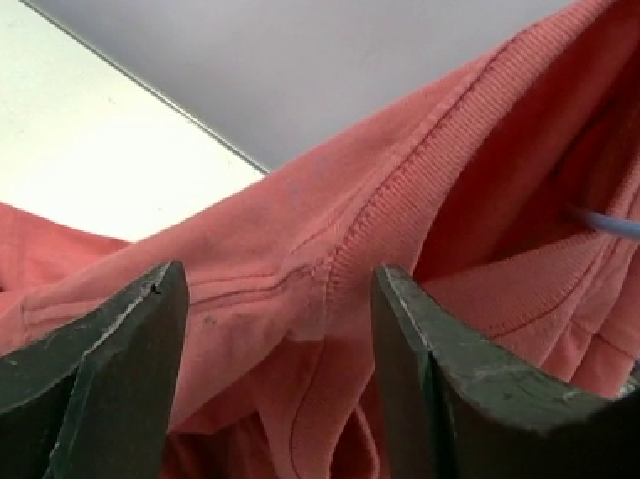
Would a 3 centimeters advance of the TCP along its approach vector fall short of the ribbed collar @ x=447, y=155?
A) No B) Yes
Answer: A
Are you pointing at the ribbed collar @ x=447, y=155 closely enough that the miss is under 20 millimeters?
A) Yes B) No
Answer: B
